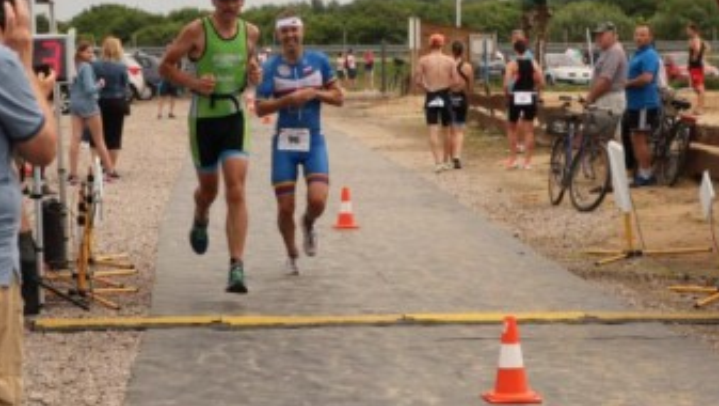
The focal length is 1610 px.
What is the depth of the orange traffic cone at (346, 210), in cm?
1445.3
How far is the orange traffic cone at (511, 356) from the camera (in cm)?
696.5
